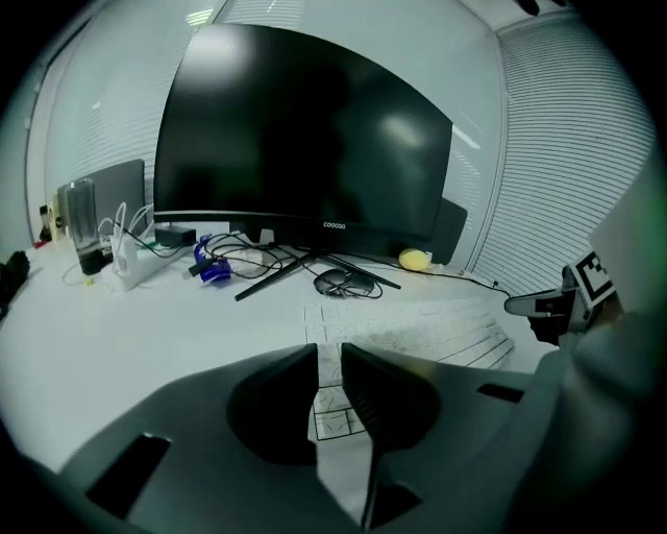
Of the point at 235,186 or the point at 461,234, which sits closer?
the point at 235,186

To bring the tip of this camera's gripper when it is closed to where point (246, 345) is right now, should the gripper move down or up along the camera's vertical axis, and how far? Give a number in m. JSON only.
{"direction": "down", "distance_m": 0.038}

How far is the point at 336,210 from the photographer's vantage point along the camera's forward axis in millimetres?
273

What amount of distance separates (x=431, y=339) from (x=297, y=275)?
10.32 inches

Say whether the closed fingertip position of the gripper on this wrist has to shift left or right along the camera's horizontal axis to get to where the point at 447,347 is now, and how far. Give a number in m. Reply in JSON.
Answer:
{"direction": "right", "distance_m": 0.172}

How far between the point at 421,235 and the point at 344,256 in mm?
215

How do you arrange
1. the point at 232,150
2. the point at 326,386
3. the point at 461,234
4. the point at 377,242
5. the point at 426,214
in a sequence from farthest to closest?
1. the point at 461,234
2. the point at 377,242
3. the point at 426,214
4. the point at 232,150
5. the point at 326,386

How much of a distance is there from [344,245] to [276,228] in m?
0.190

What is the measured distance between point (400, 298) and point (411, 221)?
187mm

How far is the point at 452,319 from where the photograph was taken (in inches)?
10.50

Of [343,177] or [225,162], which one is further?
[343,177]

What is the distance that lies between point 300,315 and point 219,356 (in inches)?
4.54

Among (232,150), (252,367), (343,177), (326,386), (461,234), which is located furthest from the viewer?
(461,234)

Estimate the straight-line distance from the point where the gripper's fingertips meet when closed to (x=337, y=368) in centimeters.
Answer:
7.6

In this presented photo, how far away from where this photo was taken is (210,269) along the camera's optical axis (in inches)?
8.29

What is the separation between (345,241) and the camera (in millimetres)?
438

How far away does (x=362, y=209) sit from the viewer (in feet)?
0.955

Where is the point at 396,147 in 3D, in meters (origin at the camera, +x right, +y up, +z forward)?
(0.129, 0.242, 0.263)

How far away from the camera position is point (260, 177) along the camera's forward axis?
0.209 m

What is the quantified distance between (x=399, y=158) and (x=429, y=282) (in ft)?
1.089

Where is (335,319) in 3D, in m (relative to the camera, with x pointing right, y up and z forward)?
(0.003, -0.078, 0.222)

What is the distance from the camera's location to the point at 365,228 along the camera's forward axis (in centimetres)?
31.0

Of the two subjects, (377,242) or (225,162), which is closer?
(225,162)

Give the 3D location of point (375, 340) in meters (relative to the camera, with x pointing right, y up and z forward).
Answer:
(0.058, -0.102, 0.198)

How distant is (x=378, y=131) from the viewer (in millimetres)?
239

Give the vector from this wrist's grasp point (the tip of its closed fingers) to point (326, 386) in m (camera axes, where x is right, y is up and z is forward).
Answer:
(-0.015, -0.073, 0.031)

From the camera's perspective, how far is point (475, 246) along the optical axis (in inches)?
24.42
